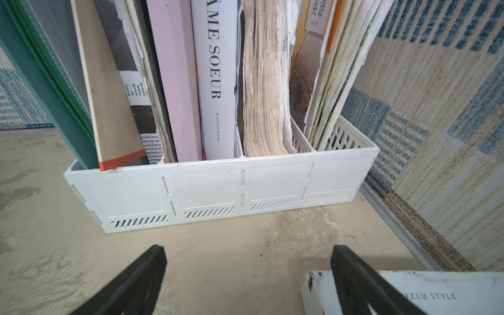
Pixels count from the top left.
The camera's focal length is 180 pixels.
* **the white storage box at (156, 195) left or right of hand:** left
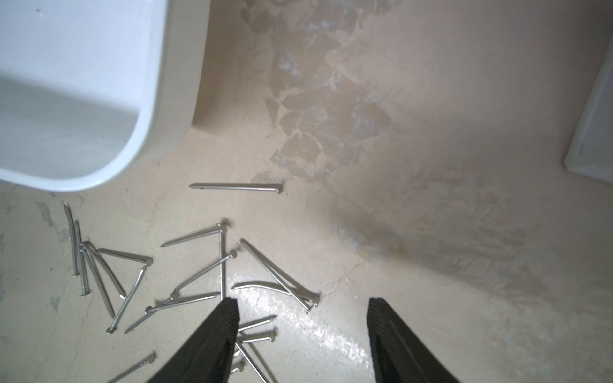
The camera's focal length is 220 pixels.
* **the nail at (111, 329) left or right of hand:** left
